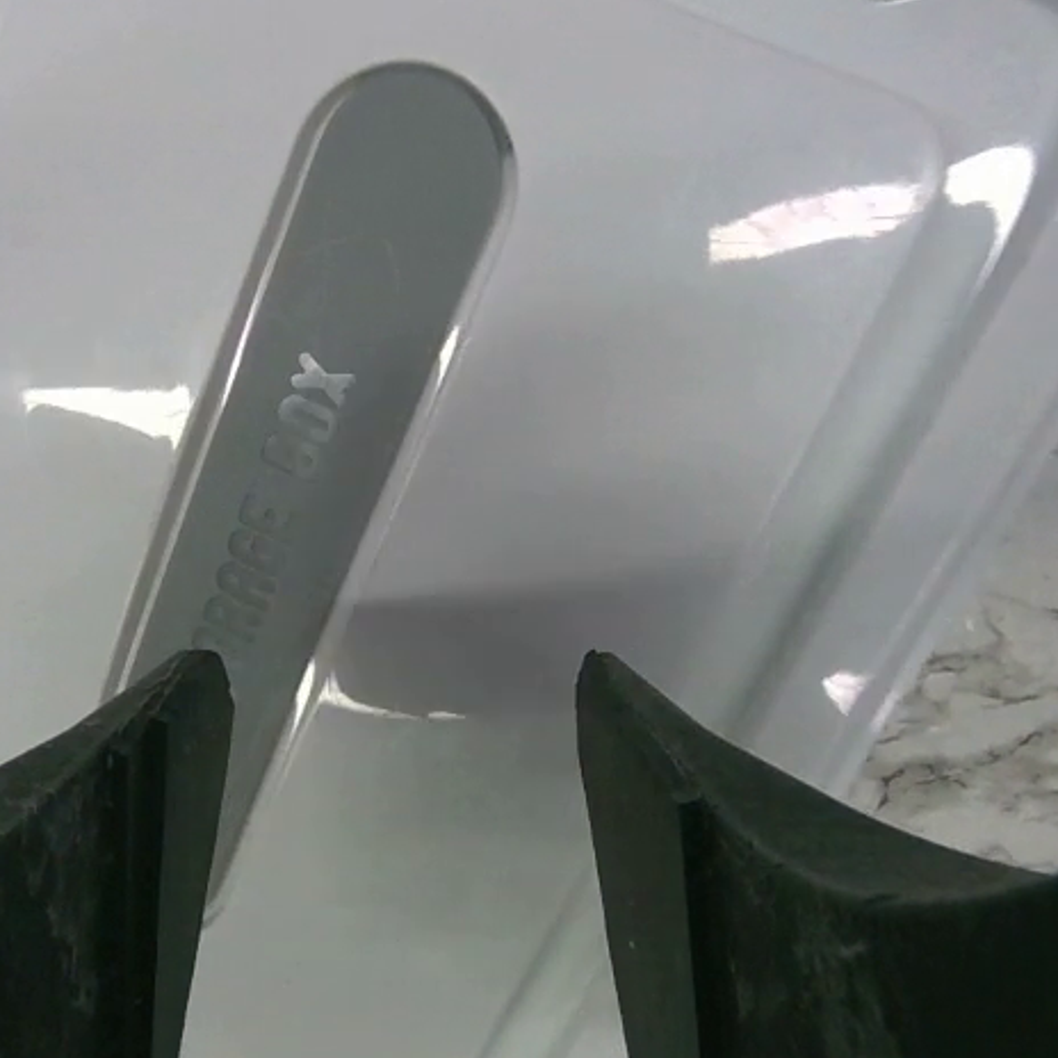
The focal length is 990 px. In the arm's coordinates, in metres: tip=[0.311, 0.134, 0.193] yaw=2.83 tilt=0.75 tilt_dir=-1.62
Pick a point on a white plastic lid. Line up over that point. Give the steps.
White plastic lid: at (404, 345)
Where the gripper would land: (435, 636)
Error right in the image ≈ -0.004 m
Error up in the image ≈ 0.049 m
Image right, in the arm's axes = (cos(yaw), sin(yaw)) = (cos(2.83), sin(2.83)) = (-0.952, 0.307)
Image up, in the arm's axes = (-sin(yaw), cos(yaw)) = (-0.307, -0.952)
Move = error right × image right + error up × image up = -0.004 × (-0.952, 0.307) + 0.049 × (-0.307, -0.952) = (-0.011, -0.048) m
New position = tip + move = (0.311, 0.134) + (-0.011, -0.048) = (0.300, 0.086) m
Length of the move = √((-0.011)² + (-0.048)²) = 0.049 m
Lined up already (within 0.02 m)? 0.049 ≥ 0.02, so no
